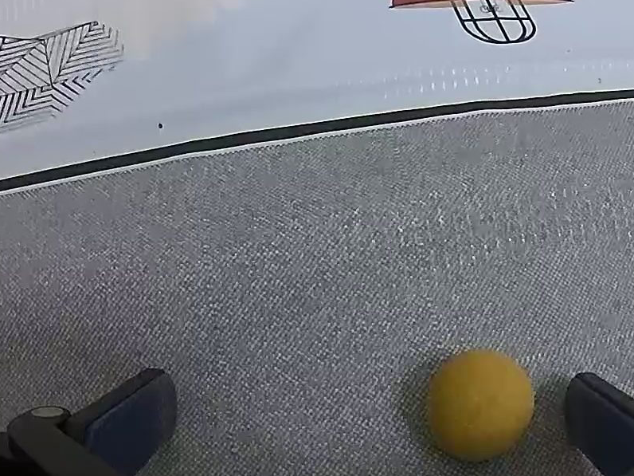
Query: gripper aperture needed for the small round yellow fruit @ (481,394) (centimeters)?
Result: It's about 2.6 cm across.
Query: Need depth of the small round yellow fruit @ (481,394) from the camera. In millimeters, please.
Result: Maybe 134 mm.
